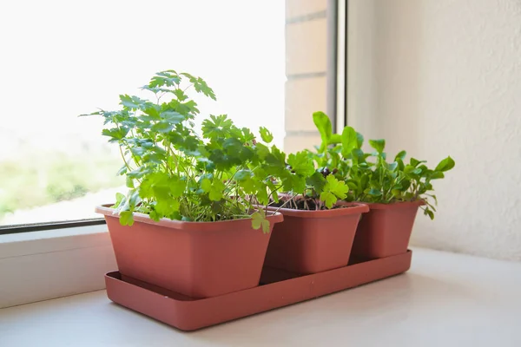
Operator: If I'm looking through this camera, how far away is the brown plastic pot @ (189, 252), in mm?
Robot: 623 millimetres from the camera.
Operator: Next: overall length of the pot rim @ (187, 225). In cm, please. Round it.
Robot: close to 14 centimetres
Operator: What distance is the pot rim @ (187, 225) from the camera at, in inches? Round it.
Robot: Roughly 24 inches.
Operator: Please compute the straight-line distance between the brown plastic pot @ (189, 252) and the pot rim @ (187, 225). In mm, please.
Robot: Approximately 24 millimetres.
